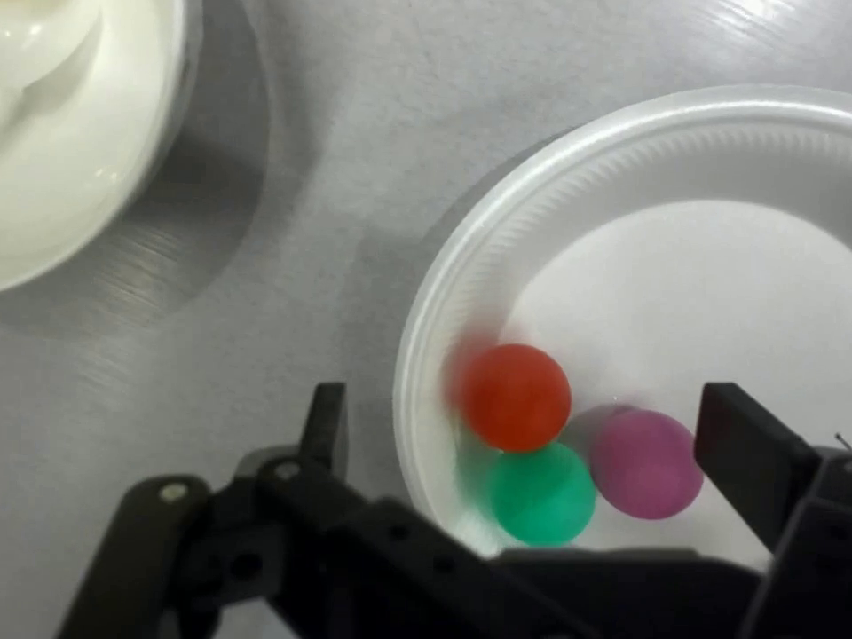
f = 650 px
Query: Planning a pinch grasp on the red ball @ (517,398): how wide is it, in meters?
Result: ~0.041 meters.
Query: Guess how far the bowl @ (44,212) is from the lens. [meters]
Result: ~0.232 meters.
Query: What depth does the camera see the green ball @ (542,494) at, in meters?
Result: ~0.228 meters.
